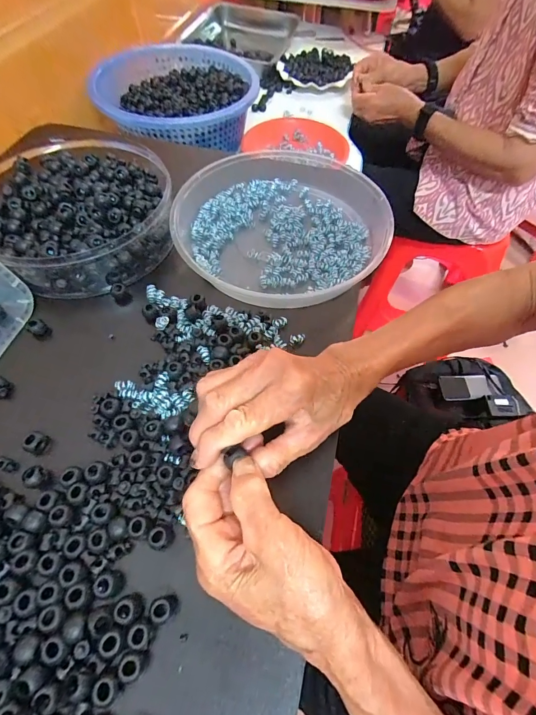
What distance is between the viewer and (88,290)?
355 millimetres

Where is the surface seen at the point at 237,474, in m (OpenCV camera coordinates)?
(-0.017, 0.070, 0.214)

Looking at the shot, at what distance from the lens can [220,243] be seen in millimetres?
386

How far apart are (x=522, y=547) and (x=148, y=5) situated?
1407mm

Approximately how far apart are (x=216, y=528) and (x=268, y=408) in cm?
7.5

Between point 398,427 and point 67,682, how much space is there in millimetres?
634

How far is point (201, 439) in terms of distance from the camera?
227 mm

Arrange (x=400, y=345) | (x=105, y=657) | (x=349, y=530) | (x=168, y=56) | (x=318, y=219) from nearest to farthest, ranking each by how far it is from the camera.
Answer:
(x=105, y=657) → (x=400, y=345) → (x=318, y=219) → (x=349, y=530) → (x=168, y=56)

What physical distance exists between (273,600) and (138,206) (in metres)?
0.363

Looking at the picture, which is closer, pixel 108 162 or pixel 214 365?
pixel 214 365

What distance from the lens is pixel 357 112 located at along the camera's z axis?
681 mm

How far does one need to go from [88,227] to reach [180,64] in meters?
0.576

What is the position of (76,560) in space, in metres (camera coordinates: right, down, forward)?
(-0.123, 0.131, 0.238)

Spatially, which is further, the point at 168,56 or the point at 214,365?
the point at 168,56

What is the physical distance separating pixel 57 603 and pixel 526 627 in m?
0.270

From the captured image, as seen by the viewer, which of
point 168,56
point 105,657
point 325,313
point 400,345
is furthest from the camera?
point 168,56

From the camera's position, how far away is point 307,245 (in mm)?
381

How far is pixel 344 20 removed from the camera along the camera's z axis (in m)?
1.004

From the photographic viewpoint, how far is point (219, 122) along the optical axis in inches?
21.65

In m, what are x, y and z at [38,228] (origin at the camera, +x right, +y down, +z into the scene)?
(-0.229, -0.131, 0.360)

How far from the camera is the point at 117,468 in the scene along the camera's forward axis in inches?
10.58

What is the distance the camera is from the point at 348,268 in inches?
14.30

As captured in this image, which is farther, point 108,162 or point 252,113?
point 252,113
